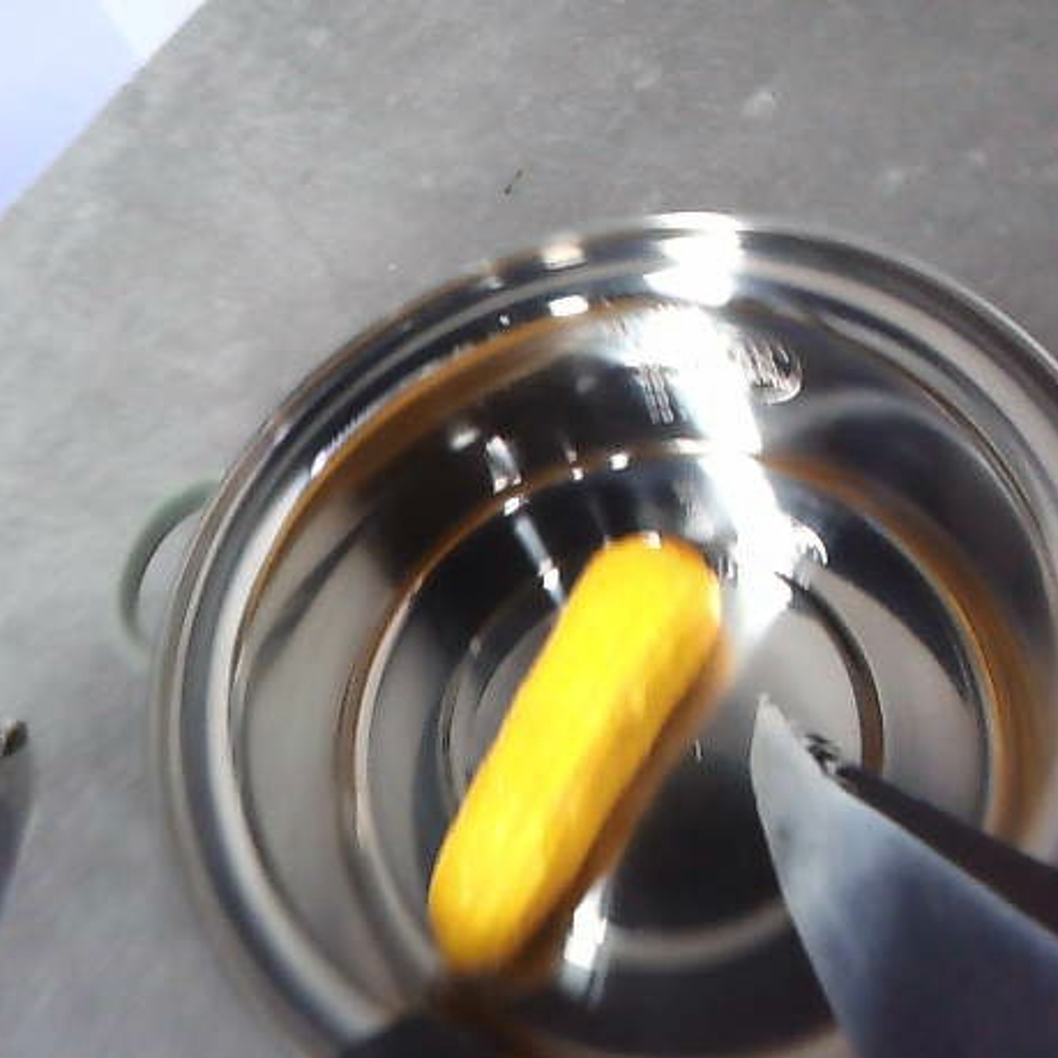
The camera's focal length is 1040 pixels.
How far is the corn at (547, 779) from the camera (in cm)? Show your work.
Physical size ≈ 13.3 cm
Opposite edges: (444, 955), (686, 547)
Apparent size = √((686 − 444)² + (955 − 547)²) = 474 px
Depth = focal length × physical size ÷ apparent size = 1040 × 13.3 ÷ 474 = 29.2 cm
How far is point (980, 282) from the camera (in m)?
0.401
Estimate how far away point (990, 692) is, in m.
0.254
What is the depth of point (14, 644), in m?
0.497
